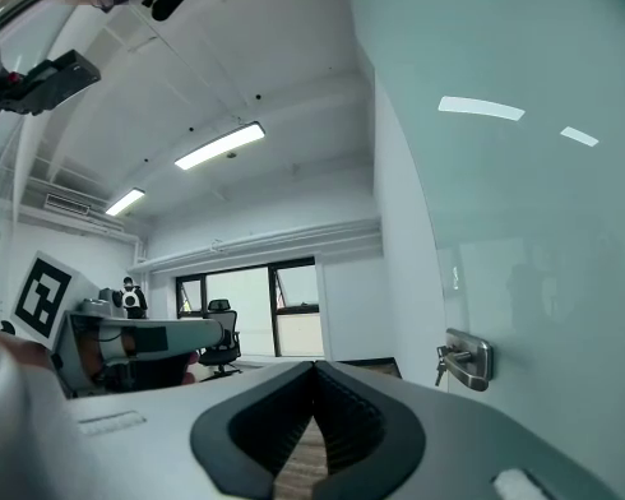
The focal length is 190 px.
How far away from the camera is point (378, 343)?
2.424m

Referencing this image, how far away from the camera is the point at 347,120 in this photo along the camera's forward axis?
228.8cm

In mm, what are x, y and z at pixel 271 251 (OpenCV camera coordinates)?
(-680, 27, 3124)

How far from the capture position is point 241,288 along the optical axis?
3.321 m

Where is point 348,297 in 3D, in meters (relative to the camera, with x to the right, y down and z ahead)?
(0.519, 0.679, 2.656)

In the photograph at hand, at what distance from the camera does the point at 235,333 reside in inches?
97.02

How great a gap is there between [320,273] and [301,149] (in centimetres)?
187.9

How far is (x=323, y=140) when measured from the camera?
2.624 m

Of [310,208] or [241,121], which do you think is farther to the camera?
[310,208]

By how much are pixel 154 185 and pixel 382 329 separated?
4505 mm

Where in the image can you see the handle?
(466,360)

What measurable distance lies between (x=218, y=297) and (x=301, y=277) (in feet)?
5.654

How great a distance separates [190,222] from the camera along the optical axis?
3545 mm

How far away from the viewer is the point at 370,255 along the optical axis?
8.786 feet

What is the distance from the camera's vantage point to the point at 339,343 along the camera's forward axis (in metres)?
2.562

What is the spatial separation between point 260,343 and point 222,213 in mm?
2436

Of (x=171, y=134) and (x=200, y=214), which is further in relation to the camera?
(x=200, y=214)
